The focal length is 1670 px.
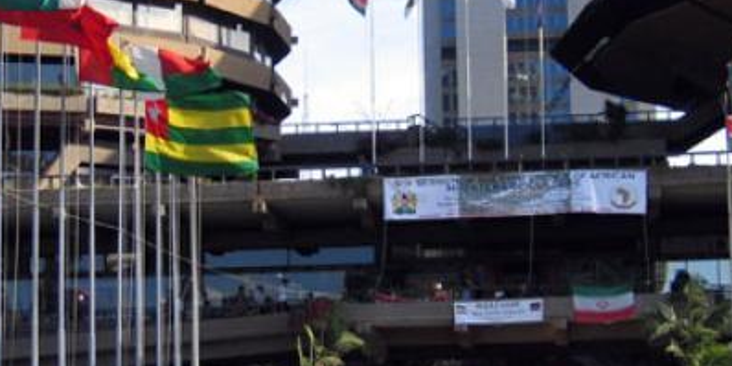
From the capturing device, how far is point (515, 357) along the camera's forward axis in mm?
62177

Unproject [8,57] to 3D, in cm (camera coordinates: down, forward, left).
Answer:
(-494, 6620, 1411)

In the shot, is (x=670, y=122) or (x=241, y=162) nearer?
(x=241, y=162)

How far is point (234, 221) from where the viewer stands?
6650cm

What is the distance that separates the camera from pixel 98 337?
2291 inches

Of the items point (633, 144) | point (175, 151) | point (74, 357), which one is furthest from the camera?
point (633, 144)

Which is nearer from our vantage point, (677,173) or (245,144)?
(245,144)

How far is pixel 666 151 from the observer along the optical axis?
2909 inches

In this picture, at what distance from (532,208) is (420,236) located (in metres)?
9.11

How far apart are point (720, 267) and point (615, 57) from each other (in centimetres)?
1192

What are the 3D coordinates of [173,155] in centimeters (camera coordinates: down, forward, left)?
(-59, 3589, 412)

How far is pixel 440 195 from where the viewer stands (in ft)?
196

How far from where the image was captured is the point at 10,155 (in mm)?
66323

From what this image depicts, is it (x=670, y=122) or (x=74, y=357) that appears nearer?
(x=74, y=357)

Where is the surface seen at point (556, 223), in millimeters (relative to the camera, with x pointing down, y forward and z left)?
(1590, 65244, -7475)

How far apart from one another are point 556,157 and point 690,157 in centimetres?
1113

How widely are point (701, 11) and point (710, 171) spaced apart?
7.83 meters

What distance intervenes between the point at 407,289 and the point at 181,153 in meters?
28.5

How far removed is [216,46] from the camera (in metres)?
72.2

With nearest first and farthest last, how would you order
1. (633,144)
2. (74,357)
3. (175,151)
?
(175,151) < (74,357) < (633,144)

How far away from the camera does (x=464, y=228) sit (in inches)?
2634

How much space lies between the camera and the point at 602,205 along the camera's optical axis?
58839mm

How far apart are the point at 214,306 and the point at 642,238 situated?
18.2 m
